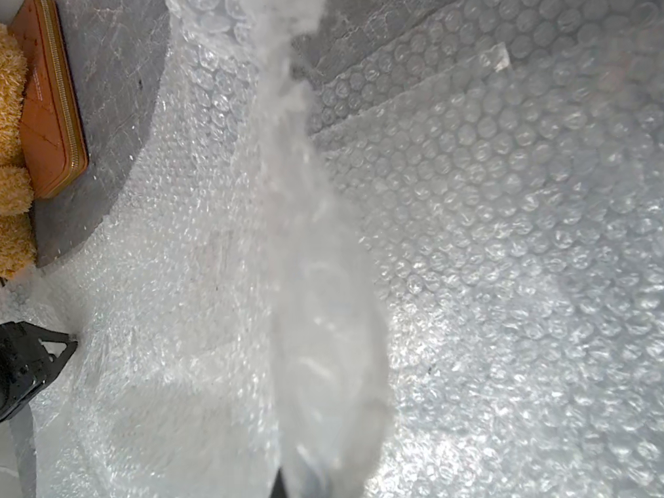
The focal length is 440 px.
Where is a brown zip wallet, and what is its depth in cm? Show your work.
Position in the image: (54, 144)
Edge pixels: (24, 1), (62, 189)
Size in pixels = sqrt((62 - 24)^2 + (189 - 1)^2) = 192 px
Real size: about 19.6 cm
Distance from the camera = focal length * real size / size in pixels = 440 * 19.6 / 192 = 44.9 cm
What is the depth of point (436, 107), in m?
0.239
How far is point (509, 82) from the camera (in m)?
0.217
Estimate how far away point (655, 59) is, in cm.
18.4
